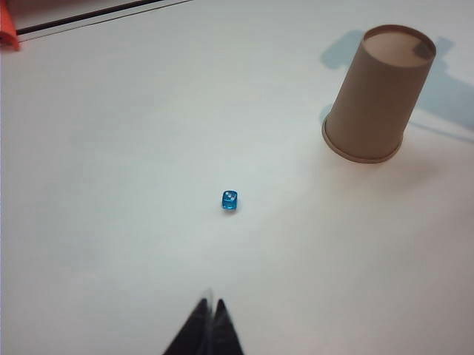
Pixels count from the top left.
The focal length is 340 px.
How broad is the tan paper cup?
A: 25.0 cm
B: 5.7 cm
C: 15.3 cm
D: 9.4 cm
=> B
